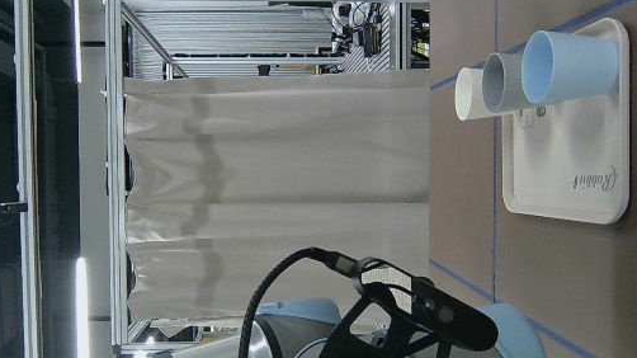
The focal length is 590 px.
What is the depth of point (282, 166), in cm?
194.6
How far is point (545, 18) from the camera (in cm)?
78.8
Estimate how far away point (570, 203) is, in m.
0.722
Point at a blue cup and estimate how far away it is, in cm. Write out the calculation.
Position in the image: (565, 65)
Edge pixels: (570, 34), (570, 98)
Apparent span = 98 - 34 = 64 px
Actual span ≈ 6.4 cm
Distance from the camera = focal length × actual span / apparent span = 590 × 6.4 / 64 = 59.0 cm
